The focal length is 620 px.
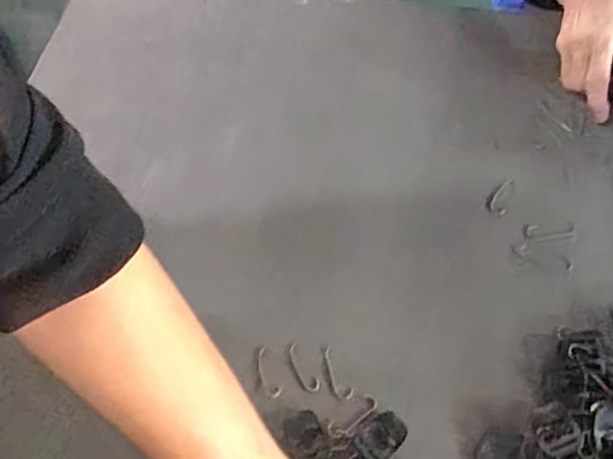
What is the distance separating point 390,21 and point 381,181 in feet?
0.619

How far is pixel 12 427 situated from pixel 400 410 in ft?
0.977

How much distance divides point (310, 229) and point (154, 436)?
299 mm

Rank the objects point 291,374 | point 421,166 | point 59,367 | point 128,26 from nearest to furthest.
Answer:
point 59,367, point 291,374, point 421,166, point 128,26

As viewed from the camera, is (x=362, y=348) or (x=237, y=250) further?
(x=237, y=250)

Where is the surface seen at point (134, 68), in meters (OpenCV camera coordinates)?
(-0.177, -0.166, 0.636)

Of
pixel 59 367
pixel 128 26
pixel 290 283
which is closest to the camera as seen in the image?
pixel 59 367

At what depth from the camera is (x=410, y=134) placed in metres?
0.608

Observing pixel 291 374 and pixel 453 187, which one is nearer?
pixel 291 374

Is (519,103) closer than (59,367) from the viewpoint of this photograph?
No

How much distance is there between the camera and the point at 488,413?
1.510 feet

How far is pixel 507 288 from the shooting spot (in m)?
0.522

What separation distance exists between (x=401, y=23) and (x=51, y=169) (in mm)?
494

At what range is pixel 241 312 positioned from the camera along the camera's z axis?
1.668ft

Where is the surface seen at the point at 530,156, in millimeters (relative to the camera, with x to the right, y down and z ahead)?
(214, -70, 590)

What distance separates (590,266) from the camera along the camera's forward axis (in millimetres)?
519

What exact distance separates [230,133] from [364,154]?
0.134m

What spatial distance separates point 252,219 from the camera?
0.573m

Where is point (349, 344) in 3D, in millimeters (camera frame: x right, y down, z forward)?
(34, 93, 498)

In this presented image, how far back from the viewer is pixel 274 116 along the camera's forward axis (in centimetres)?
61.2

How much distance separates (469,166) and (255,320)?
0.253 m

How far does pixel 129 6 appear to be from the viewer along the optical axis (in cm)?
69.0

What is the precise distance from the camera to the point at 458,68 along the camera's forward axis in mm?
626
